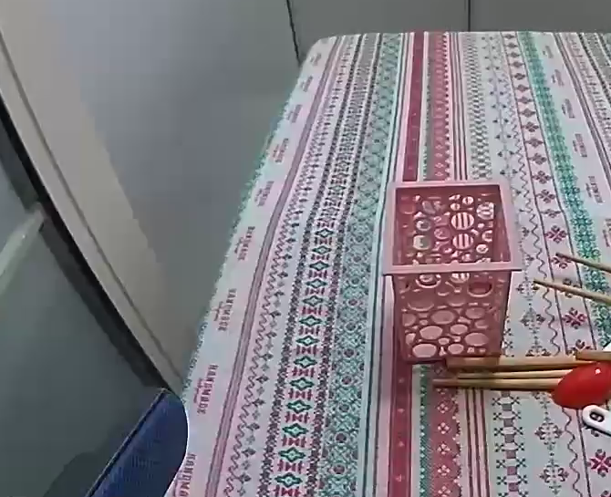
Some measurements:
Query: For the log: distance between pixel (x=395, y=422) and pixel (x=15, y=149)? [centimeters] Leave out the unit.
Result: 31.2
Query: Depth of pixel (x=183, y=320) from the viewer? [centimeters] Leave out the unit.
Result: 56.6
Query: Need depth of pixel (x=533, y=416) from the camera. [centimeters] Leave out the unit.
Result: 32.5
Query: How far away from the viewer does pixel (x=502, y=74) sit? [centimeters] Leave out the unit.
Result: 62.8
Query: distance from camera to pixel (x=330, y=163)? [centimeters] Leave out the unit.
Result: 55.9
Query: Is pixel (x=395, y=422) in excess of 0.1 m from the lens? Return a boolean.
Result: True
